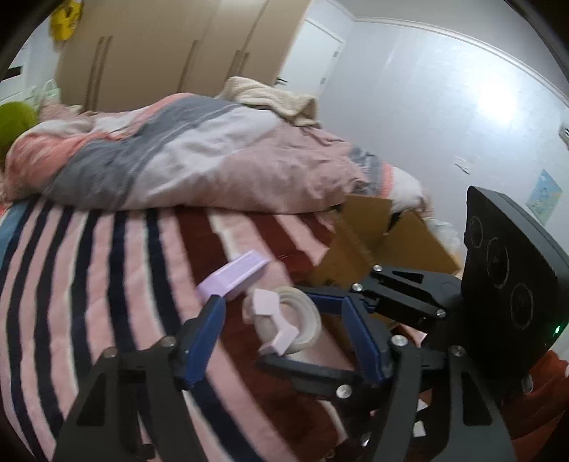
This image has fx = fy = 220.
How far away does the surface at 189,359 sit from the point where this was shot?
Its depth is about 7.2 cm.

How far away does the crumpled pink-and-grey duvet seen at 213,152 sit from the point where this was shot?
Its depth is about 44.3 cm.

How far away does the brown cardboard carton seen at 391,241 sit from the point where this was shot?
Its depth is about 37.8 cm.

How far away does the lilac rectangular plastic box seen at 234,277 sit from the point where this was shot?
Its depth is about 30.1 cm.

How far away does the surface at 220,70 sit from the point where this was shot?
Its depth is about 142.0 cm.

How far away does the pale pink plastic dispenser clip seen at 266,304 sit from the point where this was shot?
Its depth is about 11.6 cm.

